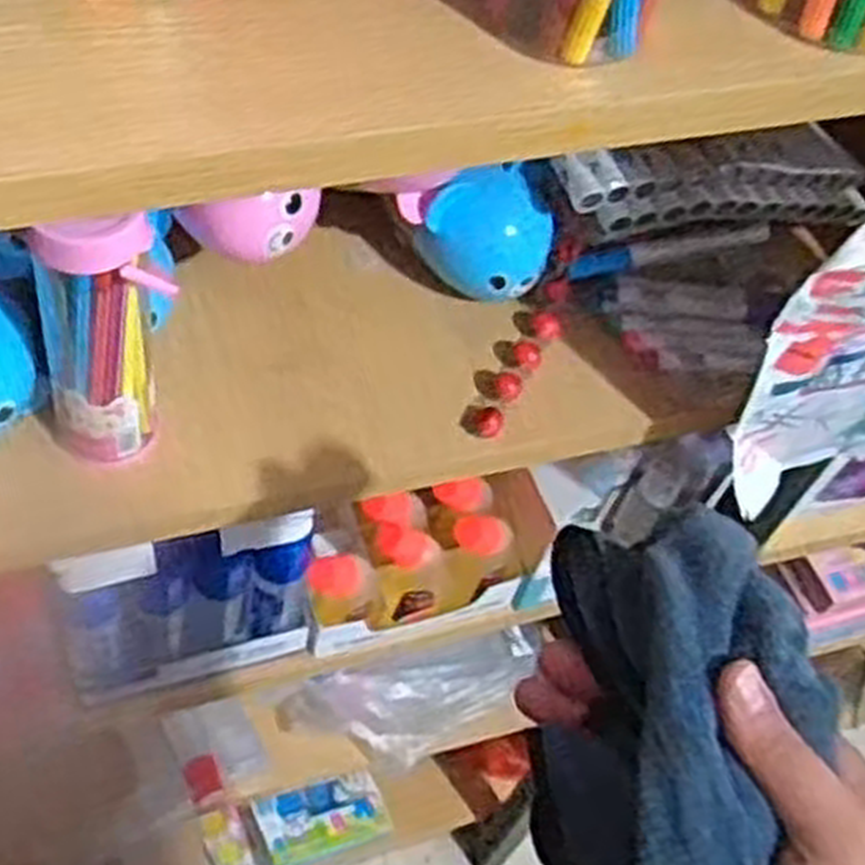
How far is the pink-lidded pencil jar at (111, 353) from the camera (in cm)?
54.6
